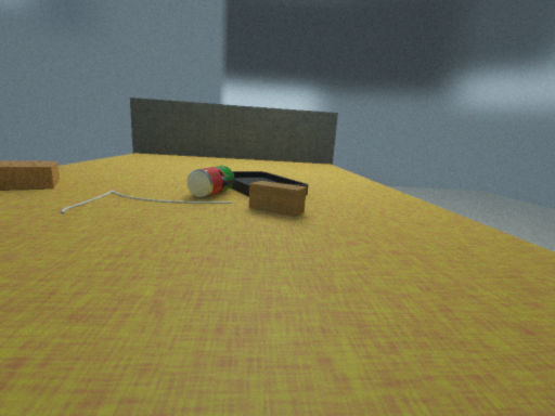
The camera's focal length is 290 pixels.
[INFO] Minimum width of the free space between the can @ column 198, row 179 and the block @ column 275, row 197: 100 mm
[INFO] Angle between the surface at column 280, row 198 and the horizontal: 90 deg
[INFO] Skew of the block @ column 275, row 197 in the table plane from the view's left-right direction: 25 deg
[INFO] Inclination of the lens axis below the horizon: 14 deg
